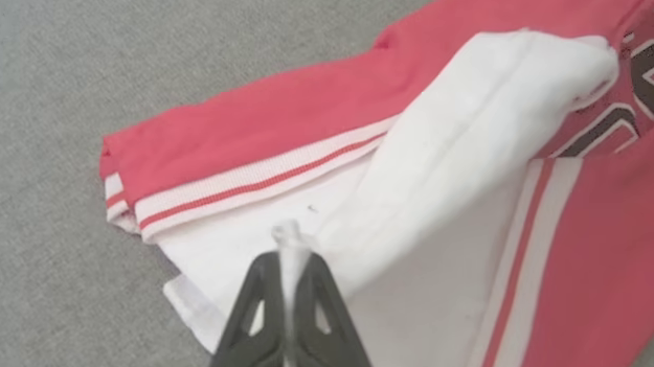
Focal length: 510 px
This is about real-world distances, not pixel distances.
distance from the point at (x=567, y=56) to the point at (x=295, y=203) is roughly 9.7 cm
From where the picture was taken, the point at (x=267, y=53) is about 24.8 cm away.
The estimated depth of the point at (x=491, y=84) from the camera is 15.2 cm.
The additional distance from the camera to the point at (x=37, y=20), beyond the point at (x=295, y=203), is 8.6 cm.
